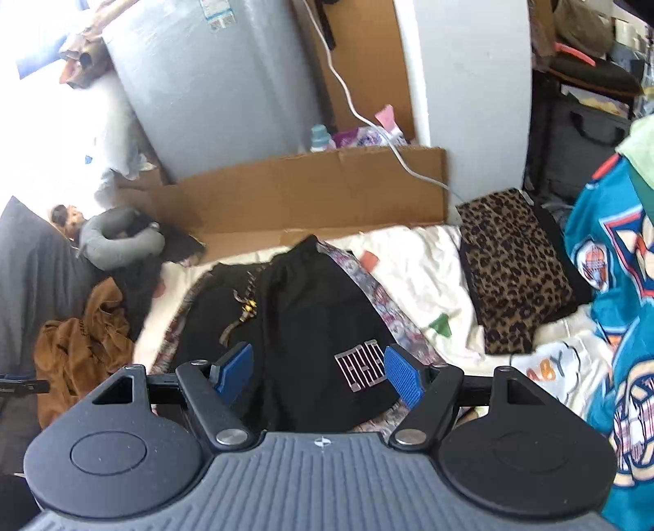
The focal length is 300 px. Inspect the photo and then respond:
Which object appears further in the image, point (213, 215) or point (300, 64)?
point (213, 215)

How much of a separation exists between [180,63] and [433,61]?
0.579m

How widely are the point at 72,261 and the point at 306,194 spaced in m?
0.719

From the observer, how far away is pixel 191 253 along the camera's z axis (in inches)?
33.90

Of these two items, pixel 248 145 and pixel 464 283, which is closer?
pixel 464 283

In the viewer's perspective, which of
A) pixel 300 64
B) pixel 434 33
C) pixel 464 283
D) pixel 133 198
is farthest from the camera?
pixel 133 198

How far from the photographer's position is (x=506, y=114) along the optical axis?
18.76 inches

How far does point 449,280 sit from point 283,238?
465 mm

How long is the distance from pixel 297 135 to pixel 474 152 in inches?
17.18

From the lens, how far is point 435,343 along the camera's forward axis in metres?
0.519

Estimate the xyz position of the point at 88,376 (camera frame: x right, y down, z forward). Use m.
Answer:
(-0.561, 0.235, 0.530)

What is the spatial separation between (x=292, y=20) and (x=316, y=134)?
373 millimetres

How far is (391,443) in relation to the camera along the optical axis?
2.12 inches

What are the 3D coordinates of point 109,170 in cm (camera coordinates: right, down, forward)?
(-66.0, -32.5, 71.6)

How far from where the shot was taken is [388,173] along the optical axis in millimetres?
649

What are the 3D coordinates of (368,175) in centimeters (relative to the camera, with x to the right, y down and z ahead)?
(9.7, -23.4, 66.6)

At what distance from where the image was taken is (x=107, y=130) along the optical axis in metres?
0.621

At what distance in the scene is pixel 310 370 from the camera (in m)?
0.530

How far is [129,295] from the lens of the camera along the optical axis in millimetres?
677

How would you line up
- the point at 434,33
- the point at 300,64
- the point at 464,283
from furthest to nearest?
the point at 300,64 → the point at 464,283 → the point at 434,33

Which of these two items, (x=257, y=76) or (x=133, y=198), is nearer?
(x=257, y=76)

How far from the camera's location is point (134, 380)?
2.80 inches

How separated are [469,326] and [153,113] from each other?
93.8 centimetres
